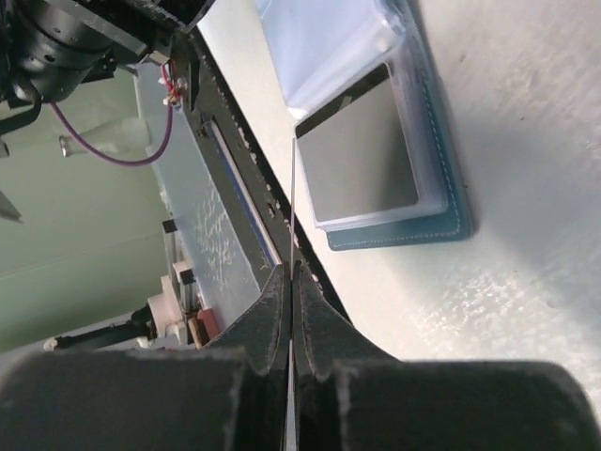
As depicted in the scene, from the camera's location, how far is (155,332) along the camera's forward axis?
1027mm

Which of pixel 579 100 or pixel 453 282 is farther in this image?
pixel 453 282

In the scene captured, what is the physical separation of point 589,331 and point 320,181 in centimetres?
13.2

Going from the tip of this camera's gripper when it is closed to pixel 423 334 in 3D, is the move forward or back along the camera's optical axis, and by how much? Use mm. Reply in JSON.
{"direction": "forward", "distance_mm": 38}

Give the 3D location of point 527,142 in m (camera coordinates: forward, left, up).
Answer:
(0.119, -0.067, 0.024)

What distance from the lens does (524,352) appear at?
140 mm

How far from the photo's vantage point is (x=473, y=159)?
0.451 ft

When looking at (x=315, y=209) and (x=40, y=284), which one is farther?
(x=40, y=284)

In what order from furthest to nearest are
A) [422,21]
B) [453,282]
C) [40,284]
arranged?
[40,284], [453,282], [422,21]

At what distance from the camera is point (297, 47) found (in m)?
0.199

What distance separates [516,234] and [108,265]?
1.851 meters

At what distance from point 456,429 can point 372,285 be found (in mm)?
190

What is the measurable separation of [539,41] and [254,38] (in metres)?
0.201

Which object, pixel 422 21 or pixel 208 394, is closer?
pixel 208 394

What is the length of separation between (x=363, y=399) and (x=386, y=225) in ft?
0.482

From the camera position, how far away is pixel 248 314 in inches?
3.76

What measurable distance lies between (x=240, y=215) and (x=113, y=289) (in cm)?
171.7

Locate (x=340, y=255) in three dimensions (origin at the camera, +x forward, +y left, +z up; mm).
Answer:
(241, -24, -18)

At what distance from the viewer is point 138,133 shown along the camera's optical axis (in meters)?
0.853

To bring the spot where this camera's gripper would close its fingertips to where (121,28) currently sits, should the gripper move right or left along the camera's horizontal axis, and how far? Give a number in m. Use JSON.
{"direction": "left", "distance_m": 0.092}

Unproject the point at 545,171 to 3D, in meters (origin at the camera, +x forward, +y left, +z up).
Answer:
(0.116, -0.070, 0.016)

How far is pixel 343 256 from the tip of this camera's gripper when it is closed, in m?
0.093

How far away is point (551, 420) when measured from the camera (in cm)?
3.0

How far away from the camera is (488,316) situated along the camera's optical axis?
15.0 centimetres

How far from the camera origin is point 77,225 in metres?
1.508

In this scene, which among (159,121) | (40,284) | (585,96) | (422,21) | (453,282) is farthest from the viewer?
(40,284)

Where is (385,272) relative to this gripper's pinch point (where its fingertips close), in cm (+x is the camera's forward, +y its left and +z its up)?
(5.4, -4.6, -0.7)
